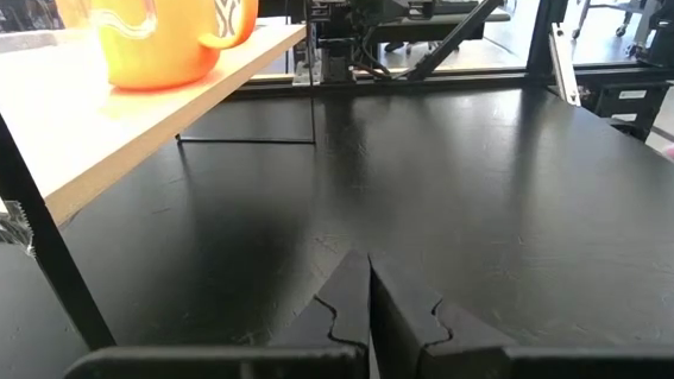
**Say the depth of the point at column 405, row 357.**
67 mm.

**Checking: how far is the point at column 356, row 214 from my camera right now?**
369 mm.

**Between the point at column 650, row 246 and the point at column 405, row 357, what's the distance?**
342 mm.

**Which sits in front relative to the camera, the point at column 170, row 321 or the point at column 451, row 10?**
The point at column 170, row 321.

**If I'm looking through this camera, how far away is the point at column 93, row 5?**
178 mm.

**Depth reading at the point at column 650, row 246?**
309 mm.

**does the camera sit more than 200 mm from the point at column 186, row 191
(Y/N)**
Y.

